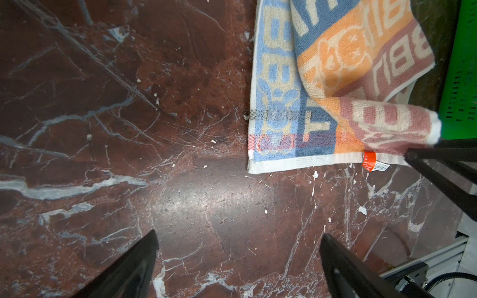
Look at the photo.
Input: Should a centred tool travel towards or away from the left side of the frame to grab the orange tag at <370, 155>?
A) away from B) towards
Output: A
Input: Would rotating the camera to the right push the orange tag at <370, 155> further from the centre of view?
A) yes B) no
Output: B
